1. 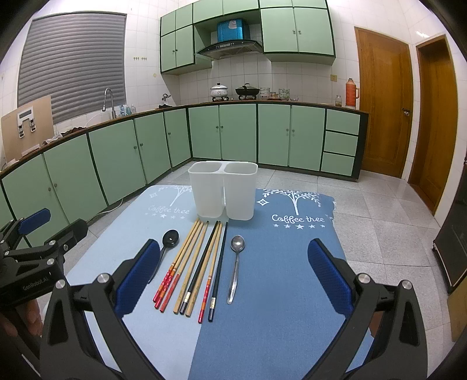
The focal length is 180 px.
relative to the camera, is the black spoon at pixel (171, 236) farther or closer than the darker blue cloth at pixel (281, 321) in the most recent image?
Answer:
farther
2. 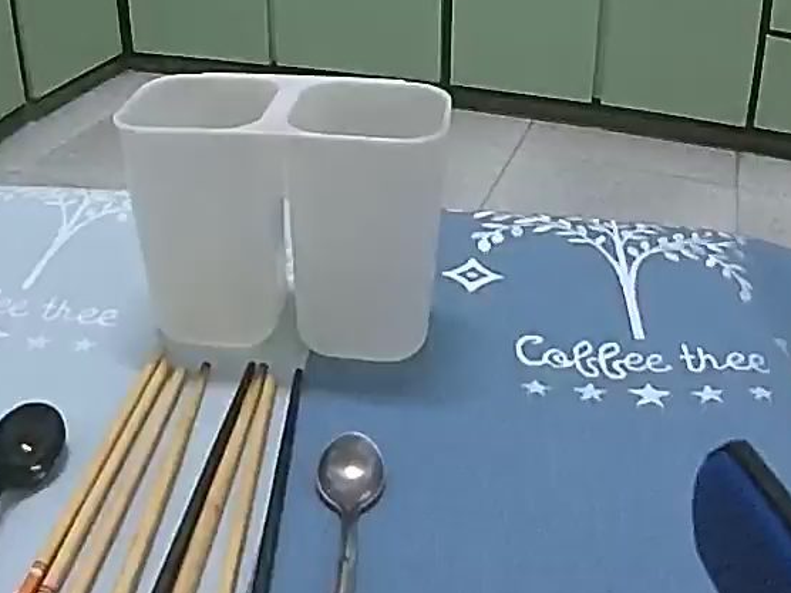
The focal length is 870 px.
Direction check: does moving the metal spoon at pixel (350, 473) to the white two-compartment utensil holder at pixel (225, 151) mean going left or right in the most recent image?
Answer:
left
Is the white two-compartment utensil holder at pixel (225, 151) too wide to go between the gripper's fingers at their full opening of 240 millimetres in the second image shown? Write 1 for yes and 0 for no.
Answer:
0
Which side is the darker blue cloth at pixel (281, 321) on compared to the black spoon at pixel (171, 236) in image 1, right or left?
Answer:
right
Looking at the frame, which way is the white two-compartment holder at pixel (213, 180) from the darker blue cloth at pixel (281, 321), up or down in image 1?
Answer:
up
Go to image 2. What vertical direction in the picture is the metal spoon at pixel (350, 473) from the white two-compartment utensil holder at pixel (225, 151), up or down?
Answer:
down
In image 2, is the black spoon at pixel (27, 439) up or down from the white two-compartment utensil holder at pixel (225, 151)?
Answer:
down
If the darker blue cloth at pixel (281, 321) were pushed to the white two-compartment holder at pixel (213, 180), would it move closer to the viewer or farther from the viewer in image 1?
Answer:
farther
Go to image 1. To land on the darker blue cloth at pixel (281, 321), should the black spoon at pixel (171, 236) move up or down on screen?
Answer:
down
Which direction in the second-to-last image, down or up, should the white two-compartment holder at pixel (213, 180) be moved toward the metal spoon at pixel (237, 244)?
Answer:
down
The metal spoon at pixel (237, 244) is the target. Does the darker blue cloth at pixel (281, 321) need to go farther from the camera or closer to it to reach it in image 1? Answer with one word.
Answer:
farther
